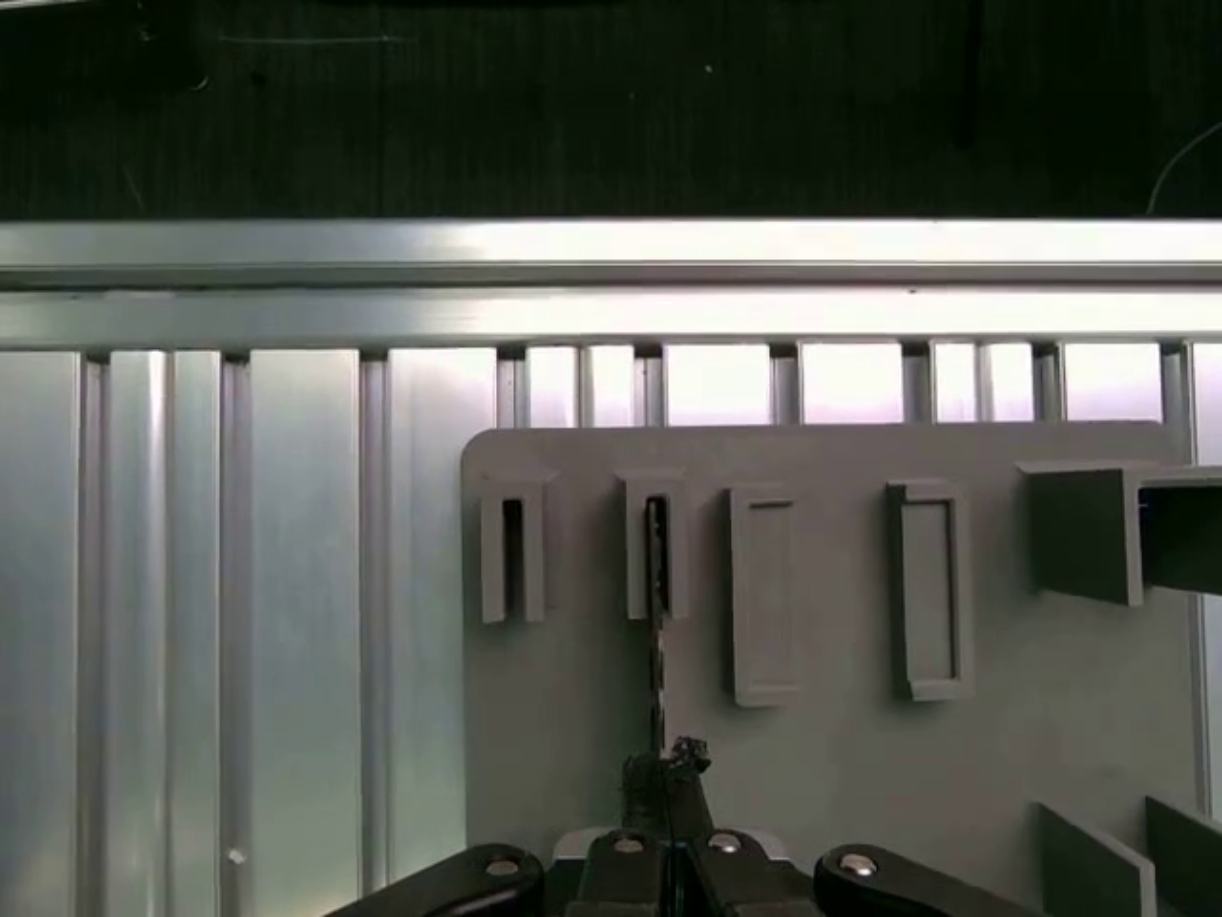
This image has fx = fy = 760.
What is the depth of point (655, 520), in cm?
19.2
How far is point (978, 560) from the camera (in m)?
0.21
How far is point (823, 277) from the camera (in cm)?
22.6
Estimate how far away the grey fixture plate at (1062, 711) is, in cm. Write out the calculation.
Physical size ~ 20.8 cm
Edges: (464, 669), (1188, 662)
Size in the image = sqrt((1188 - 464)**2 + (669 - 662)**2) = 724 px
Depth = focal length * physical size / size in the image = 760 * 20.8 / 724 = 21.8 cm
